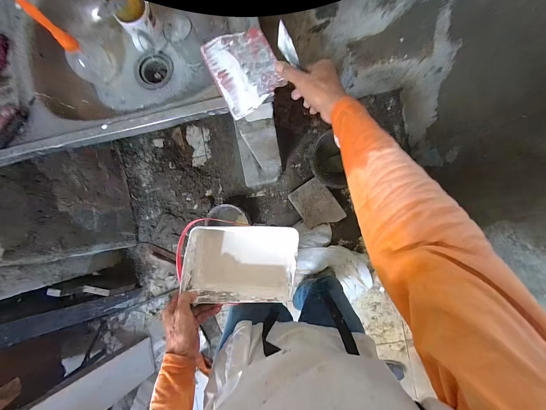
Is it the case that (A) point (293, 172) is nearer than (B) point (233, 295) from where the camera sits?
No

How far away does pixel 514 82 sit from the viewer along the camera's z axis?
66.8 cm

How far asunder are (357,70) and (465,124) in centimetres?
47.4

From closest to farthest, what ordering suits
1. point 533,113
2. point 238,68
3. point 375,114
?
point 238,68 < point 533,113 < point 375,114

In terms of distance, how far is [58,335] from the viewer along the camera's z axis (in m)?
1.11

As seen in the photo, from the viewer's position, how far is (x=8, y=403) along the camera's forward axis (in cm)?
88.0

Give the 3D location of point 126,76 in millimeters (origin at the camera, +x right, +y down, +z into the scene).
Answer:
(-389, -342, 626)

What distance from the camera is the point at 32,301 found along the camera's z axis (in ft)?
3.15

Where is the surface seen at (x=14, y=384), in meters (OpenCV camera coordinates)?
(-0.998, 0.693, 0.909)

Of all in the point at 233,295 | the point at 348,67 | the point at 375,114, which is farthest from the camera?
the point at 375,114

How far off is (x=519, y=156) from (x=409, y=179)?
68.7cm

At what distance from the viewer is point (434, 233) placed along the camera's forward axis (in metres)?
0.25

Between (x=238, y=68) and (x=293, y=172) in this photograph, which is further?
(x=293, y=172)

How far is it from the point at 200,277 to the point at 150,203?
0.98m

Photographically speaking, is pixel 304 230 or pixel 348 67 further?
pixel 304 230

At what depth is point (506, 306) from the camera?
7.75 inches

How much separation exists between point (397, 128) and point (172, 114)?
1208 millimetres

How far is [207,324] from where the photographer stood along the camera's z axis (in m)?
1.31

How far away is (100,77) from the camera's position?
626 millimetres

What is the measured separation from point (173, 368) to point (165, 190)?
115.2 cm

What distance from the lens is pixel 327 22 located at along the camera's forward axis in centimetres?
84.7

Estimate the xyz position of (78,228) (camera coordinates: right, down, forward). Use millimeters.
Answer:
(-841, 101, 1016)

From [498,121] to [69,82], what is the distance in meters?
1.23
